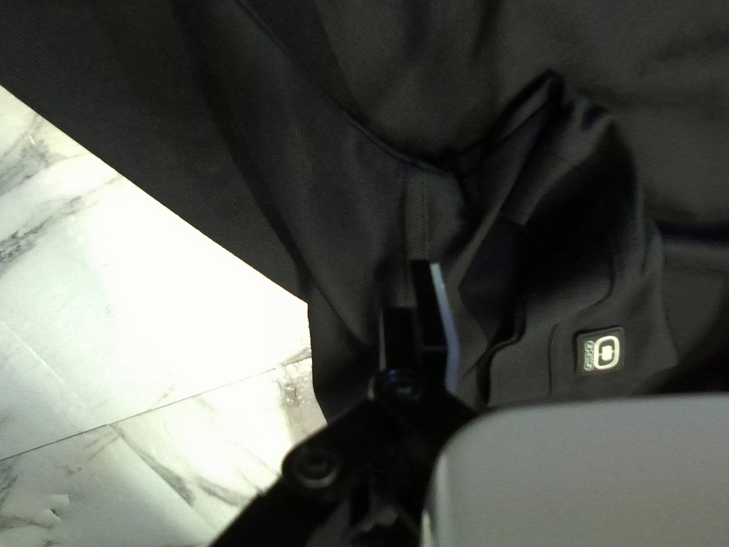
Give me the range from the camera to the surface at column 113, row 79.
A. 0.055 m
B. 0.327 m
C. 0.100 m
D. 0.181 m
D
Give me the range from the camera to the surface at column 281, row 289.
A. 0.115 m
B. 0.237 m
B
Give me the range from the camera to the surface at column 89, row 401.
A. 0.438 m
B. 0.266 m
B
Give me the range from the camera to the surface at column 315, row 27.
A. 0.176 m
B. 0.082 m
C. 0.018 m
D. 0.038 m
A
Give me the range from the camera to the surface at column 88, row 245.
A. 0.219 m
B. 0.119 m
A
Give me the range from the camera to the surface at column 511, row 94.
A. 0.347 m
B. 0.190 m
B
